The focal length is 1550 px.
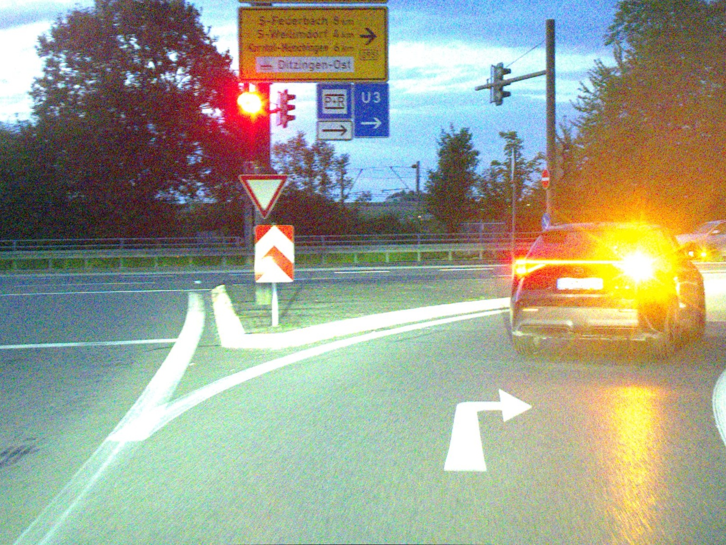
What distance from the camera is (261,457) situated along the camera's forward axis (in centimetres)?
1050

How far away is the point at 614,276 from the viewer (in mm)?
17208

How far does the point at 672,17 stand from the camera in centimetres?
7206

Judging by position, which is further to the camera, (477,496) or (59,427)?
(59,427)

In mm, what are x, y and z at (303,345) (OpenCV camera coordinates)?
(-740, 908, 19383)

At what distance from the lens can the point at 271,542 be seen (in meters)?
7.83

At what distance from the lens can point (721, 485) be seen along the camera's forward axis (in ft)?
31.9

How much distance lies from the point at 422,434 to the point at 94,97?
186 feet

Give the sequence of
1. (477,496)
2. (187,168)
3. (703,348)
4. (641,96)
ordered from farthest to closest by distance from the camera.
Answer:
(641,96) → (187,168) → (703,348) → (477,496)

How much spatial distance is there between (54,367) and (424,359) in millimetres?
4237

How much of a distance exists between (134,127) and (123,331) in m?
40.3

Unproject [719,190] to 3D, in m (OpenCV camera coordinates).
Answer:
(16.35, -3.73, 71.44)

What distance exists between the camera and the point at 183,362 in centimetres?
1766

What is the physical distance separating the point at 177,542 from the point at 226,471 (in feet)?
7.19

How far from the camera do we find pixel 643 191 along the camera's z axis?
70613 mm

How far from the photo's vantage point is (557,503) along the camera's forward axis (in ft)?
29.6

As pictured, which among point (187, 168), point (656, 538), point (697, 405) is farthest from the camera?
point (187, 168)

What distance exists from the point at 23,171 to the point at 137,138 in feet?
16.3

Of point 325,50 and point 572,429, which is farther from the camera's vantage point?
point 325,50

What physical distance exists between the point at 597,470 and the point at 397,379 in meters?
5.76

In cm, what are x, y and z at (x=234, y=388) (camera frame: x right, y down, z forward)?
(-123, 111, 1495)

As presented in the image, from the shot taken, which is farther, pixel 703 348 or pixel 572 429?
pixel 703 348

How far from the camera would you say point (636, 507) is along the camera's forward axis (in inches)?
355
